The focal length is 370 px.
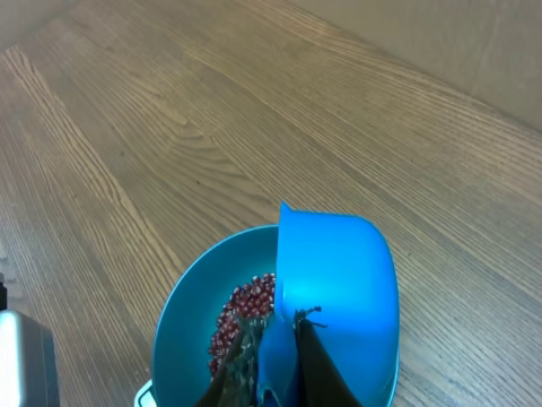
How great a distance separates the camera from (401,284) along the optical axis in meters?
0.34

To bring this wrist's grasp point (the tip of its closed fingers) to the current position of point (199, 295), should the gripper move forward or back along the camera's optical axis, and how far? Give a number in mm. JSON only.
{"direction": "forward", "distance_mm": 201}

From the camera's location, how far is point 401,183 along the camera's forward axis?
1.262 ft

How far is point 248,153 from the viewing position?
1.499 ft

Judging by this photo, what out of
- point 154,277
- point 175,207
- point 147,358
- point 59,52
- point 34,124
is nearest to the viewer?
point 147,358

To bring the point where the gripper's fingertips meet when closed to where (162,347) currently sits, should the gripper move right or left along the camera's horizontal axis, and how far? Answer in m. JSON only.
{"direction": "left", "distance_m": 0.082}

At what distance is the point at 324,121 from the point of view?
45.2cm

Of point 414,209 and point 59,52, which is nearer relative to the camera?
point 414,209

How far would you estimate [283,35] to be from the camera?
1.809ft

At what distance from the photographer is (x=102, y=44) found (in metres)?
0.66

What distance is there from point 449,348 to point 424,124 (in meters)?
0.24

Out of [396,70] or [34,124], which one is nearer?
[396,70]

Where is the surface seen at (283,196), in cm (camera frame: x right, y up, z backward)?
(1.5, 0.8, -41.4)

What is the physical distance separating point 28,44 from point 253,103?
52.8cm

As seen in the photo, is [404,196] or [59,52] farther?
[59,52]

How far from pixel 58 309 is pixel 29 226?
13.6cm

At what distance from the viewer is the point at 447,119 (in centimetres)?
40.9

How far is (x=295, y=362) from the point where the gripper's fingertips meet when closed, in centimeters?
2.2

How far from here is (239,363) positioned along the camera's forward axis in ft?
0.22

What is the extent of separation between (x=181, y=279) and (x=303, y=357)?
0.734 feet

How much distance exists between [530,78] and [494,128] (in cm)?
6.0

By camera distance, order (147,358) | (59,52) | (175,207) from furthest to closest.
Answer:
(59,52) > (175,207) > (147,358)

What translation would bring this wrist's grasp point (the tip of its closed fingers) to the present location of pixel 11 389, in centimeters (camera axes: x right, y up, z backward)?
(-8.8, -2.6, -2.7)

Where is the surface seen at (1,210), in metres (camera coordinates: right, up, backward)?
(-0.369, -0.010, -0.517)

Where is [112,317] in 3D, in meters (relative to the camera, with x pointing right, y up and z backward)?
(-0.168, -0.120, -0.395)

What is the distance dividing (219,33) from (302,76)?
185 mm

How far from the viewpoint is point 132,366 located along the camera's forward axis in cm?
36.4
